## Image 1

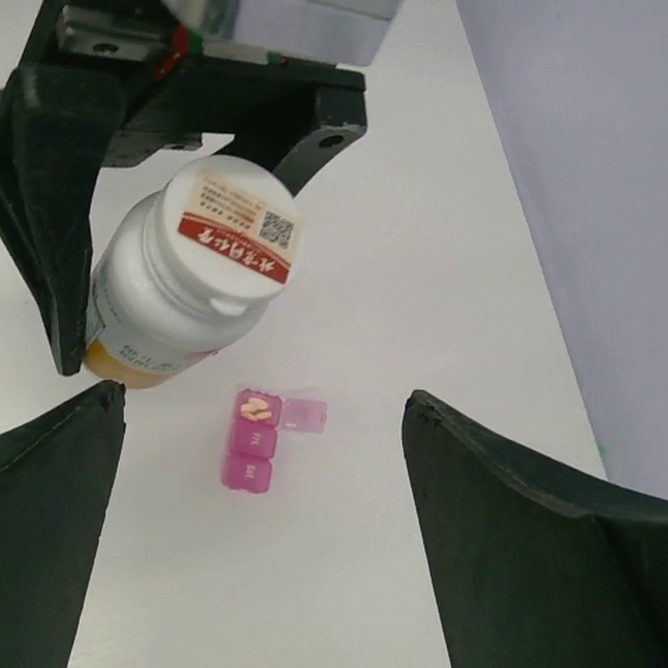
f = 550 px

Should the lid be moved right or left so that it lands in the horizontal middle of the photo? right
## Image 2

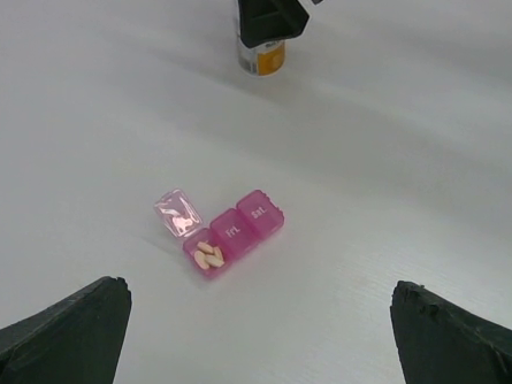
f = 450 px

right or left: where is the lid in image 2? left
